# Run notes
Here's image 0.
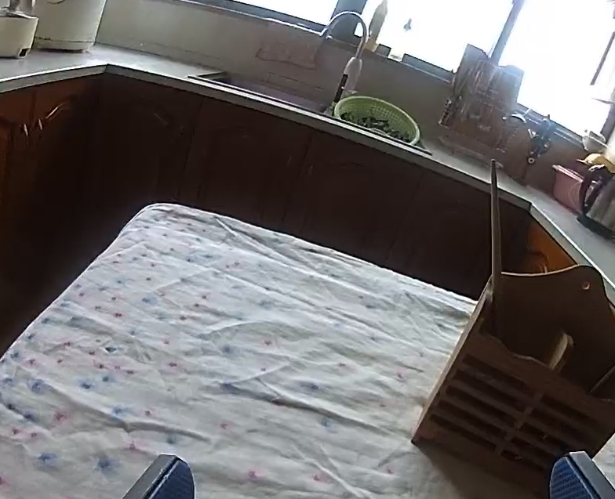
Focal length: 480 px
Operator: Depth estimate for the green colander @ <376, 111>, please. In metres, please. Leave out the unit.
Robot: 1.76
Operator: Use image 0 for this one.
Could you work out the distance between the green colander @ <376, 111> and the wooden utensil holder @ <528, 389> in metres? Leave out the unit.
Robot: 1.57
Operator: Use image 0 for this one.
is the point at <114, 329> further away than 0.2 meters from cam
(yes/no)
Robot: yes
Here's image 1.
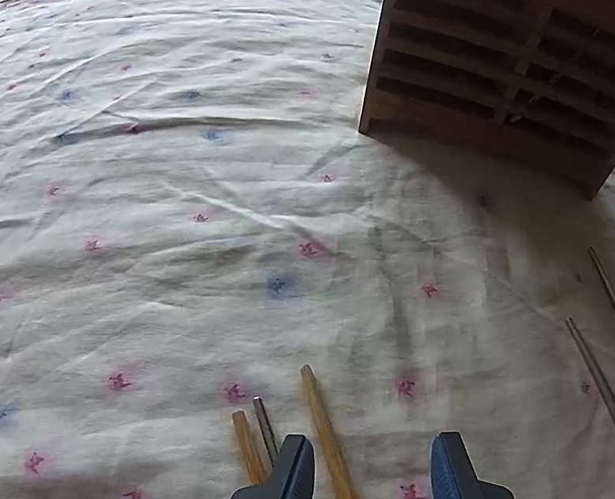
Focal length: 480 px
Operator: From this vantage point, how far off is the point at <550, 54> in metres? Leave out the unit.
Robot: 0.20
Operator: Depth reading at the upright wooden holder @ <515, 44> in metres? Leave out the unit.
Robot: 0.20
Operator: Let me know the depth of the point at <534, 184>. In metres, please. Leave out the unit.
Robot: 0.24
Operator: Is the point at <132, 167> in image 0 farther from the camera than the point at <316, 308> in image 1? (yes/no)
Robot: yes
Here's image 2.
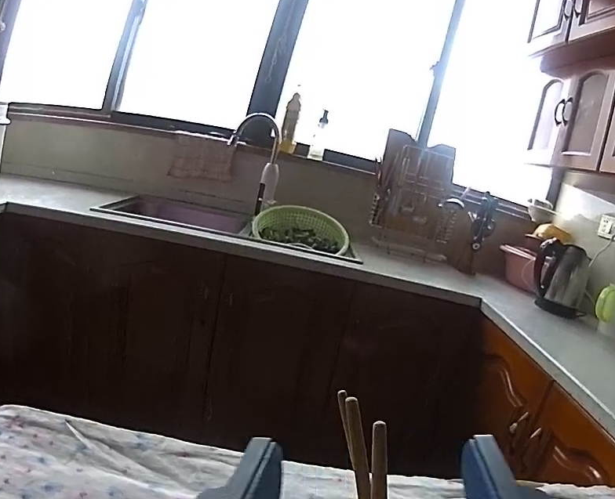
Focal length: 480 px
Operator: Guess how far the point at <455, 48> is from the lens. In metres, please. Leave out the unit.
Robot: 1.94
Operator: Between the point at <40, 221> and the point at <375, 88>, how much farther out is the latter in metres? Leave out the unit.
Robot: 0.71
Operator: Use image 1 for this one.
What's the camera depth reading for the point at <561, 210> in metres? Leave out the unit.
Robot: 0.23
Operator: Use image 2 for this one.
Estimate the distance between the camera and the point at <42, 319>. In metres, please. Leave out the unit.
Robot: 1.31
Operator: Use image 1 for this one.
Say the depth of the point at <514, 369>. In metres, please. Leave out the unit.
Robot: 0.16
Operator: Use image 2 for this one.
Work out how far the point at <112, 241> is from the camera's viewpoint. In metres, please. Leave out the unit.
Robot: 1.27
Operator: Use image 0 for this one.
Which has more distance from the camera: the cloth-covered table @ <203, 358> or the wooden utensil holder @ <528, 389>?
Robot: cloth-covered table
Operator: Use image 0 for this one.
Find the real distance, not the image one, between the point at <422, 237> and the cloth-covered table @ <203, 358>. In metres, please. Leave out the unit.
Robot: 1.22
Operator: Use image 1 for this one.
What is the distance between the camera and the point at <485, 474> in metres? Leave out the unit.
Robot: 0.14
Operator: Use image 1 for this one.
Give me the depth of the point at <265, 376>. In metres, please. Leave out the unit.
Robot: 0.16
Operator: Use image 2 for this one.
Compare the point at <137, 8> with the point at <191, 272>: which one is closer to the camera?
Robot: point at <191, 272>
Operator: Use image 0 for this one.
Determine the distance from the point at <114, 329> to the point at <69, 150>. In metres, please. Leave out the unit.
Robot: 1.20
